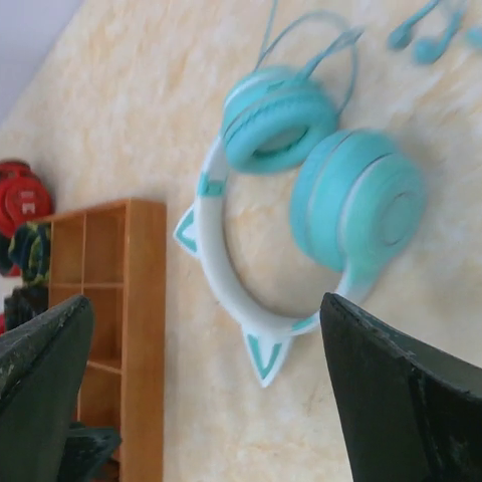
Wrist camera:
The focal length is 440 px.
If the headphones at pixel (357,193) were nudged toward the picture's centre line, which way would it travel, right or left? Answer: left
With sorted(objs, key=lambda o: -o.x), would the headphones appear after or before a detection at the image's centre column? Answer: before
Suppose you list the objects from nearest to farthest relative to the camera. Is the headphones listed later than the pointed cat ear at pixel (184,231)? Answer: no
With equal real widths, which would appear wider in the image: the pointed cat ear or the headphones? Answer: the headphones
